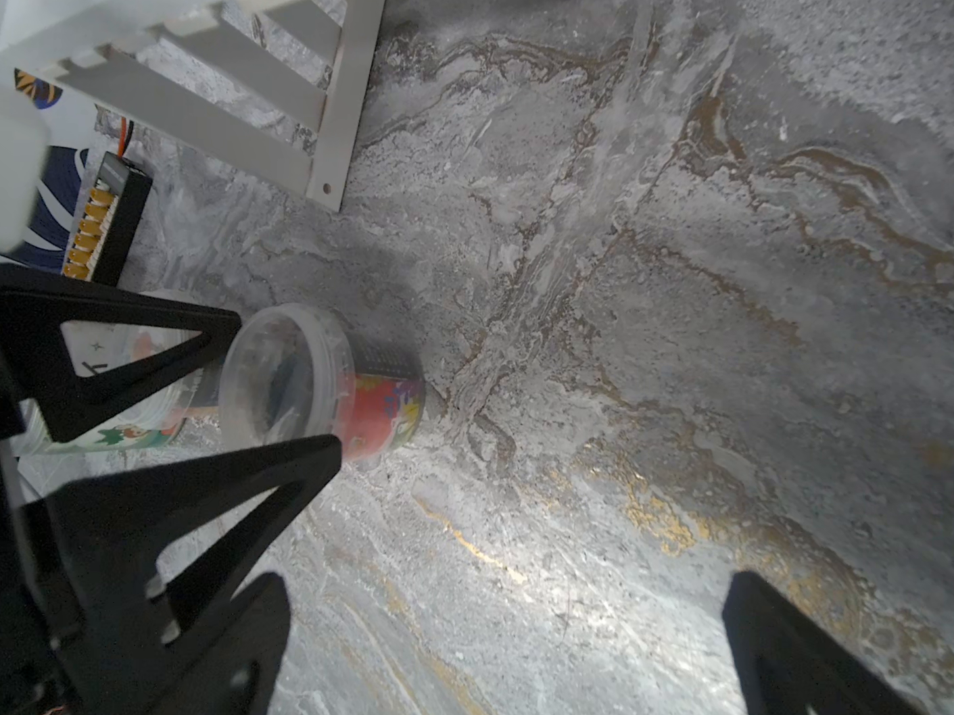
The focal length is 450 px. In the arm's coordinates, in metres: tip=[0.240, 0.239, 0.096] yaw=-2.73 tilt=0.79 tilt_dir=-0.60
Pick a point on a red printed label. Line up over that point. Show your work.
Red printed label: at (374, 415)
Where the gripper would land: (626, 527)
Offset right in the picture: about -0.101 m
Offset up in the picture: about 0.039 m
Picture right, in the arm's axes = (cos(yaw), sin(yaw)) = (cos(-2.73), sin(-2.73)) = (-0.916, -0.400)
Picture up, in the arm's axes = (-sin(yaw), cos(yaw)) = (0.400, -0.916)
Move = offset right * picture right + offset up * picture up = -0.101 * (-0.916, -0.400) + 0.039 * (0.400, -0.916) = (0.108, 0.005) m
New position = tip + move = (0.240, 0.239) + (0.108, 0.005) = (0.348, 0.244) m
Distance to move = sqrt(0.108^2 + 0.005^2) = 0.108 m
Lined up before the move (within 0.02 m)? 0.108 >= 0.02, so no
